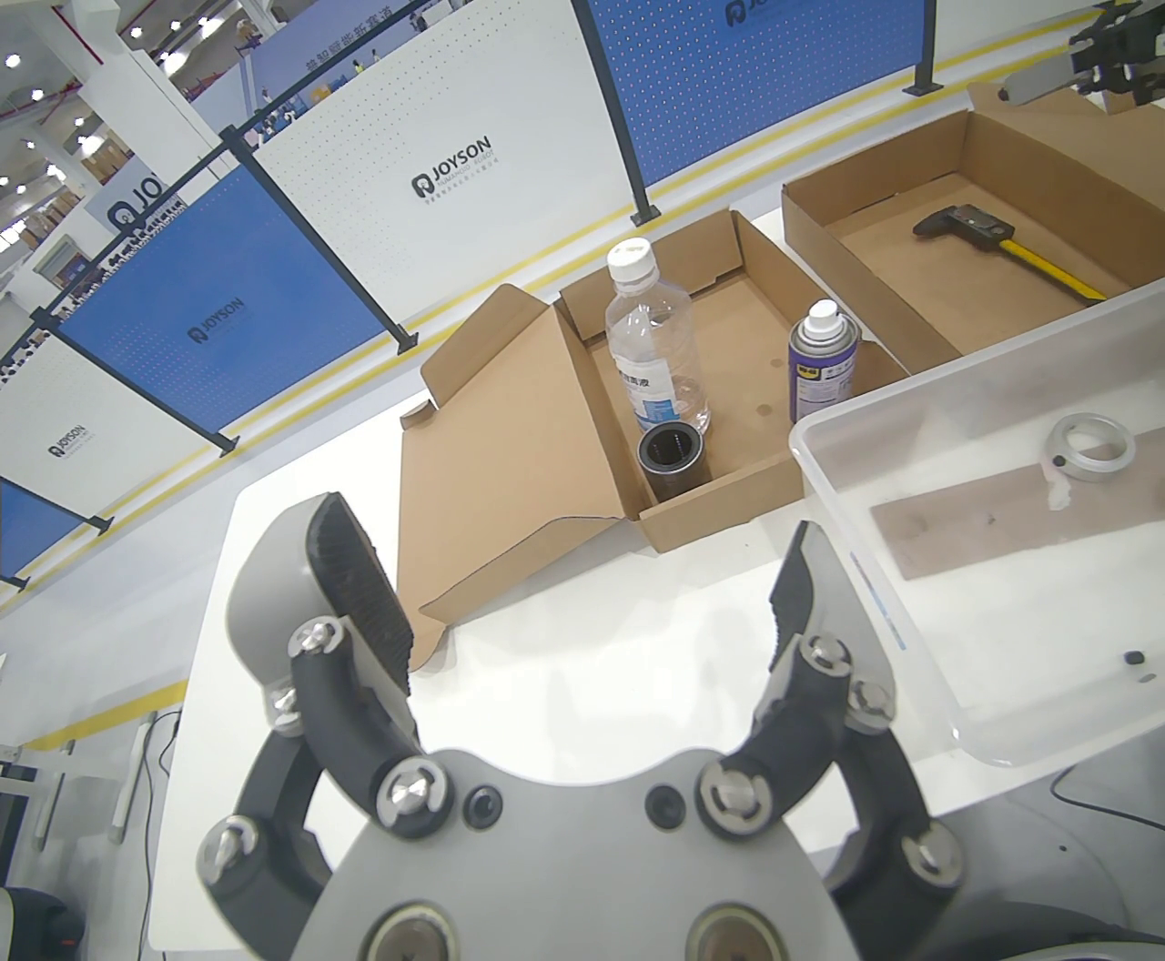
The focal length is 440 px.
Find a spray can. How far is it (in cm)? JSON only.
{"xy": [823, 345], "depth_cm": 28.8}
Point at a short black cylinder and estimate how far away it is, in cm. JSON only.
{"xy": [673, 461], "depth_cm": 35.0}
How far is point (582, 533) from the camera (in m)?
0.33
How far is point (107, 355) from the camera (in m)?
2.27
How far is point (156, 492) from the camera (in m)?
3.10
